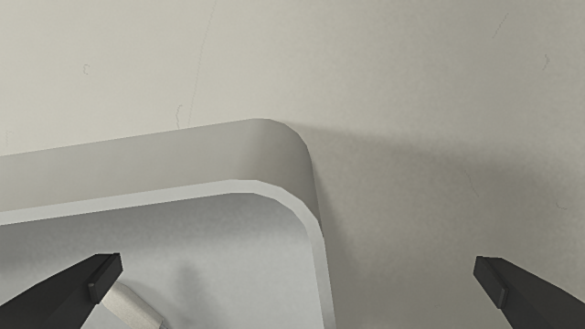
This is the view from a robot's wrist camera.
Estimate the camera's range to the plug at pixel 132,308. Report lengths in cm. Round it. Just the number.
16
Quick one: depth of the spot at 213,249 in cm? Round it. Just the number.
15
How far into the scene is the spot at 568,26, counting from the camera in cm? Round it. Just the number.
12
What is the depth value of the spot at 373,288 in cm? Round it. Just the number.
17
